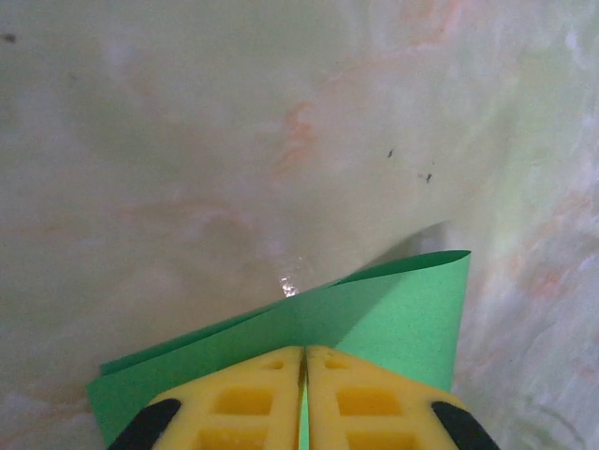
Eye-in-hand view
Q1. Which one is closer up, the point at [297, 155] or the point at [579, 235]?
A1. The point at [297, 155].

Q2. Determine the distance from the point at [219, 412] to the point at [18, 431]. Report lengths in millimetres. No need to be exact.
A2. 34 millimeters.

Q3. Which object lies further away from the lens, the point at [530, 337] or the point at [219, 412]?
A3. The point at [530, 337].

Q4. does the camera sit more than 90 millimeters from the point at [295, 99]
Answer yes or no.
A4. No.

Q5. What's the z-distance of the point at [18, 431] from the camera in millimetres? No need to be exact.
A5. 63 millimeters.

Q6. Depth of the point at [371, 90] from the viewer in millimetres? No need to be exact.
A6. 82 millimeters.

